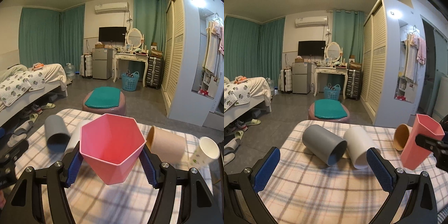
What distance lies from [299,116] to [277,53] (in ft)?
7.927

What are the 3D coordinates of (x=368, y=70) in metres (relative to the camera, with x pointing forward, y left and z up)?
(1.988, -0.688, 0.857)

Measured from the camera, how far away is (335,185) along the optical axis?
0.184 m

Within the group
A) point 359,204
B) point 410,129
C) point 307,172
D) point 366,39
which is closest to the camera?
point 359,204

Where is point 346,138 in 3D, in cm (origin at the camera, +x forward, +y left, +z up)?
(26.6, -2.8, -6.8)

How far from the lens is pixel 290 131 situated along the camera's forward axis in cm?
115.1

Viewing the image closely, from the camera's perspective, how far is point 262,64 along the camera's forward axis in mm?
2614

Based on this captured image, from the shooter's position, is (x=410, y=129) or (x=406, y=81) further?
(x=406, y=81)

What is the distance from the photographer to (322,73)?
254.3 cm

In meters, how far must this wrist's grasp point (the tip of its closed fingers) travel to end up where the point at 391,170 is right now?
0.087

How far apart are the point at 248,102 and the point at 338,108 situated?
107.3 centimetres

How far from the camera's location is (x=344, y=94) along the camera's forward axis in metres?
2.470

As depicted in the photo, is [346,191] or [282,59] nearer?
[346,191]

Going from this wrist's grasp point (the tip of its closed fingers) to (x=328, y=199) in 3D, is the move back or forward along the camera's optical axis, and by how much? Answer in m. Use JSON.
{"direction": "forward", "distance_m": 0.023}

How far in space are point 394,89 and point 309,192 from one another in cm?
144.7

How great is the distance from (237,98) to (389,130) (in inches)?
52.60

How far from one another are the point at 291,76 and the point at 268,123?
63.64 inches

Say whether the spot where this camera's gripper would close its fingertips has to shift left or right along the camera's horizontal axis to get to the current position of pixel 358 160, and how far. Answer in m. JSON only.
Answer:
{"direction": "right", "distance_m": 0.067}

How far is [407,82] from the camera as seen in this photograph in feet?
3.968

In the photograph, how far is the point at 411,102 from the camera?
4.343ft

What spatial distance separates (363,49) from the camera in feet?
7.668

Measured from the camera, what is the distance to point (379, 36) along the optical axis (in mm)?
1316

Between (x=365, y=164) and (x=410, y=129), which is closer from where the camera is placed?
(x=365, y=164)

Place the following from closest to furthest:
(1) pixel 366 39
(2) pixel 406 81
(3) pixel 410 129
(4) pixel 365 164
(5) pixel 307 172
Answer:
(5) pixel 307 172 → (4) pixel 365 164 → (3) pixel 410 129 → (2) pixel 406 81 → (1) pixel 366 39

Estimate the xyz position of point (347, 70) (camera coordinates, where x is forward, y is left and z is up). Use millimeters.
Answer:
(2229, -272, 935)

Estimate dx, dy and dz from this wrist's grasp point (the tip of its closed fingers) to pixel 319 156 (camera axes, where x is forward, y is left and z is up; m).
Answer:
(0.095, 0.021, -0.059)

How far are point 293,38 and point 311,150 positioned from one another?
3192 millimetres
